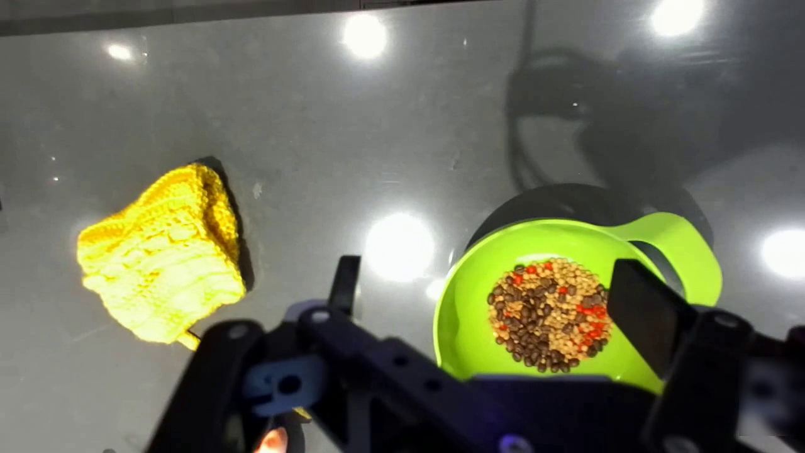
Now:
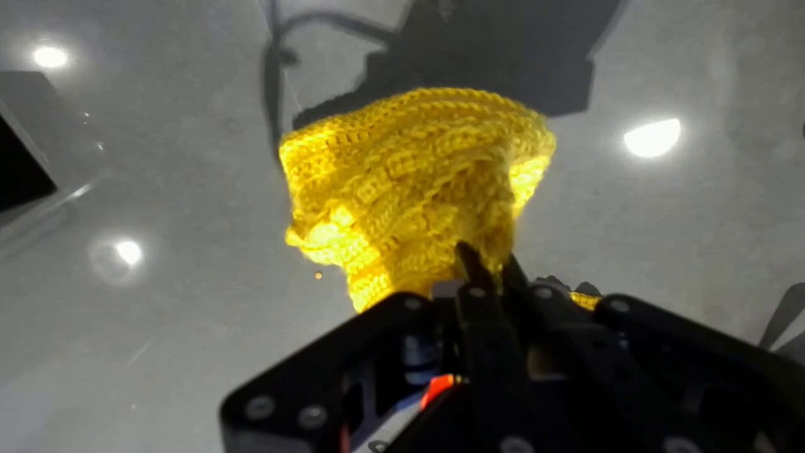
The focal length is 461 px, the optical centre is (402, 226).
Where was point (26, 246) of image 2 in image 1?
out of view
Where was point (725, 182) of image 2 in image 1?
hidden
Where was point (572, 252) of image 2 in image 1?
hidden
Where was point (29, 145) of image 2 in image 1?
out of view
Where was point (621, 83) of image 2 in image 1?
hidden
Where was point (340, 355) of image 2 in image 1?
on the gripper
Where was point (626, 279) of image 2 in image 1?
hidden
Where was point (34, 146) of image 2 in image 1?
out of view
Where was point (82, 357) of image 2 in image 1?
out of view
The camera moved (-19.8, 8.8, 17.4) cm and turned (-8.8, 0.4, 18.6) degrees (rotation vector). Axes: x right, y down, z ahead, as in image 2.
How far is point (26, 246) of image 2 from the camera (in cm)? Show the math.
Same point in image 1: out of view, so can't triangulate
Estimated depth: about 38.7 cm
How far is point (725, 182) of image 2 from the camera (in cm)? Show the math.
Same point in image 1: hidden, so can't triangulate
Estimated depth: about 32.5 cm
